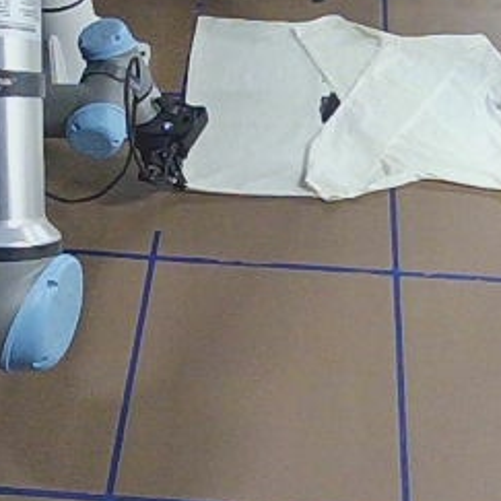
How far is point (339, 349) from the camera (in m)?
1.15
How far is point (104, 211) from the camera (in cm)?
130.7
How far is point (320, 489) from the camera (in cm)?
102.8
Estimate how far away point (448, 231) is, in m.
1.29
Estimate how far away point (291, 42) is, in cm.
156.6
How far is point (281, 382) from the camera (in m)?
1.12
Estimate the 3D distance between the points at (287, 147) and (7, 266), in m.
0.79
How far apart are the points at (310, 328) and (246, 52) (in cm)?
66.1
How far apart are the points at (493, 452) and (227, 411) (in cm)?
37.7
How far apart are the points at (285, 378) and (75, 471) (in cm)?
32.5
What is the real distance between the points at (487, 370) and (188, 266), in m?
0.49
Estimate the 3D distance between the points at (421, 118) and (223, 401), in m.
0.69
